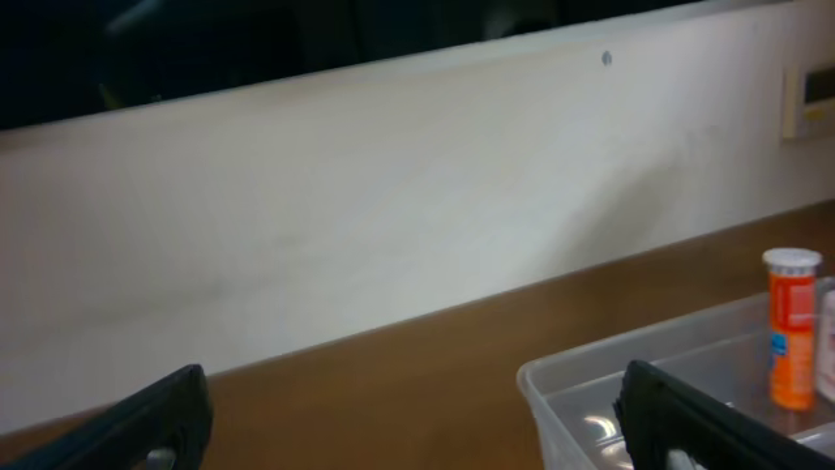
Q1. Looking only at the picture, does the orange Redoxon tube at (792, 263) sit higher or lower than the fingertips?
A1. higher

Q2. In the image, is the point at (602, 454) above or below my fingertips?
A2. below

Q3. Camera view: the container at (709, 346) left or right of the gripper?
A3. right

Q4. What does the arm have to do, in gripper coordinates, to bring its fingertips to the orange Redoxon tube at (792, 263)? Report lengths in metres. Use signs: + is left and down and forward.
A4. (-0.302, 0.096, 0.224)

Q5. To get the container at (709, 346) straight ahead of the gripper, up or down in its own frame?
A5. down

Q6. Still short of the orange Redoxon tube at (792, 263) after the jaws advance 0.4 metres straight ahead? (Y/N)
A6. N

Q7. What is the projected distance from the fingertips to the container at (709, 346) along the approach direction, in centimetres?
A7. 21.5

